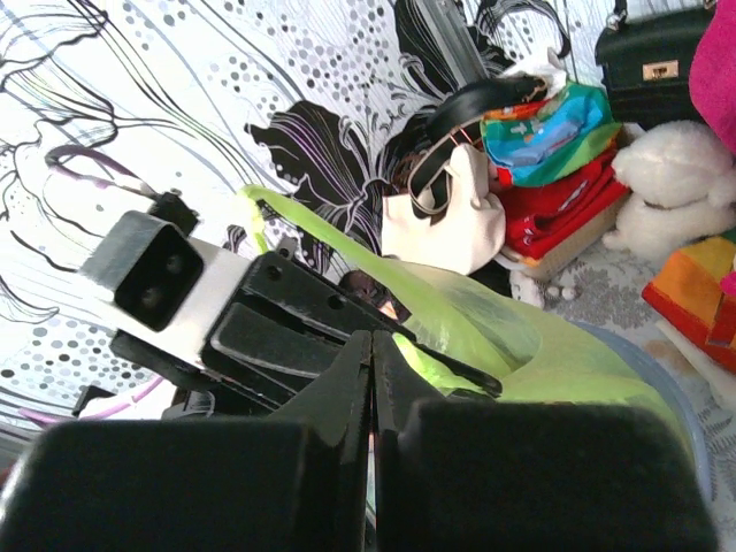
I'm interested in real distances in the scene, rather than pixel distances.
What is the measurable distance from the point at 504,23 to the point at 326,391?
0.846 meters

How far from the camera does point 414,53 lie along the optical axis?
85.0 cm

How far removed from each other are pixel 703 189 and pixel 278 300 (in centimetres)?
59.7

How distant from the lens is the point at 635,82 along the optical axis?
560mm

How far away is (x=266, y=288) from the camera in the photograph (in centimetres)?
19.3

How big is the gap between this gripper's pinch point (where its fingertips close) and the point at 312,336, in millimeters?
52

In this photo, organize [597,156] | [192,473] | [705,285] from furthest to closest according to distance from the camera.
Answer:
1. [597,156]
2. [705,285]
3. [192,473]

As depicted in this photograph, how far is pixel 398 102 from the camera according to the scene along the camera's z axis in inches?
34.40

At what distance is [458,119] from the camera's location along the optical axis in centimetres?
77.6

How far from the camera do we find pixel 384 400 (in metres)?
0.086

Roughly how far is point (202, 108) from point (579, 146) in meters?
0.598

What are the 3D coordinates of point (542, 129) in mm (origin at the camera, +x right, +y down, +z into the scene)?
(288, -255, 740)

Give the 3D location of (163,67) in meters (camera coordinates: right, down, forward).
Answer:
(-0.303, -0.317, 0.651)

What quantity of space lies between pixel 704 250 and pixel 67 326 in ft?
3.142

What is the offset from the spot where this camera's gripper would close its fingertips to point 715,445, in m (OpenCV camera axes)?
(0.406, 0.173, 0.367)

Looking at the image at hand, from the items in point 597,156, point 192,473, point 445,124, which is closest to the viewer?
point 192,473

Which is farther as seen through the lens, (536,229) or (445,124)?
(445,124)

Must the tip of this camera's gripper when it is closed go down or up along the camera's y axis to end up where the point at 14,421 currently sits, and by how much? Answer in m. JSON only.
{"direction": "down", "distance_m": 0.210}

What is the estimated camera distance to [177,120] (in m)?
0.687

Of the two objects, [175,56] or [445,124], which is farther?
[445,124]

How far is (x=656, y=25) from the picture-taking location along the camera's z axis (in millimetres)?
516

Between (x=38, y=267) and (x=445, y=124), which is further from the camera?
(x=445, y=124)

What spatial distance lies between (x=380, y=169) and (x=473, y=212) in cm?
27.8

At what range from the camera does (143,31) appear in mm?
622

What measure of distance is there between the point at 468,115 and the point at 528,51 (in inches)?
6.12

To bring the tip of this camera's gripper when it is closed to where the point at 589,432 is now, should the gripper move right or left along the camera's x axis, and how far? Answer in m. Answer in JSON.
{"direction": "right", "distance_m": 0.016}

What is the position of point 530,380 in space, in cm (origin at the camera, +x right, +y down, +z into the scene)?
(5.9, 3.6, 16.3)
